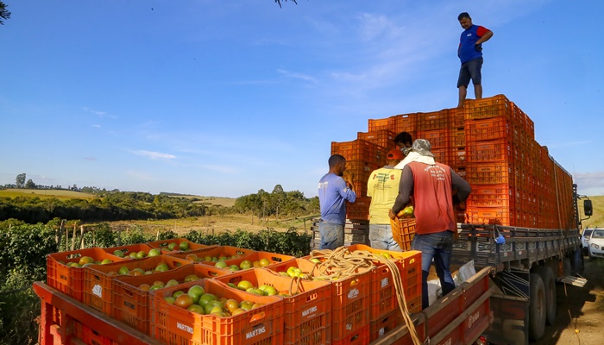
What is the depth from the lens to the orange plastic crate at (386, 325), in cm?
307.0
